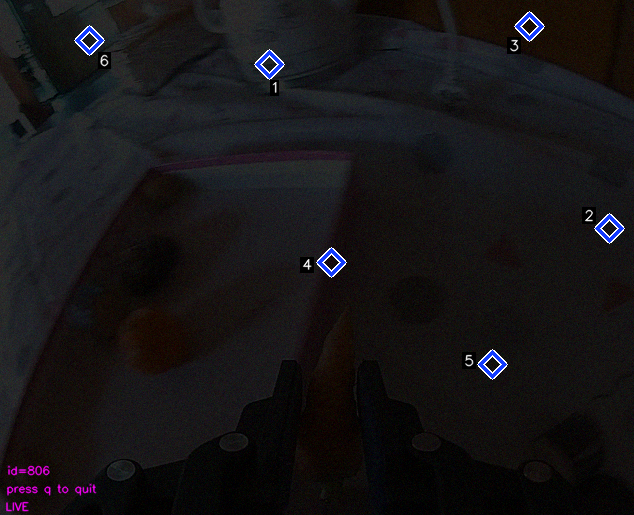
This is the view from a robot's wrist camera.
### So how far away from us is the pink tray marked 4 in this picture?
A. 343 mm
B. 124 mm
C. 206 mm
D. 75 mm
C

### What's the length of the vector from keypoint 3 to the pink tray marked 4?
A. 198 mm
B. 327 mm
B

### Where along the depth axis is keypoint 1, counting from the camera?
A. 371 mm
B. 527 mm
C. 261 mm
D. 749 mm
A

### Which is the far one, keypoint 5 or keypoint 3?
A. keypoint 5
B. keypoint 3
B

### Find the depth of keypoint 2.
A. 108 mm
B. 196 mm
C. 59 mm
B

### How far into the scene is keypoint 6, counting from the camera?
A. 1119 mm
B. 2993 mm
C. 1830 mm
B

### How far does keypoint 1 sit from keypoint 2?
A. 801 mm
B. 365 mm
B

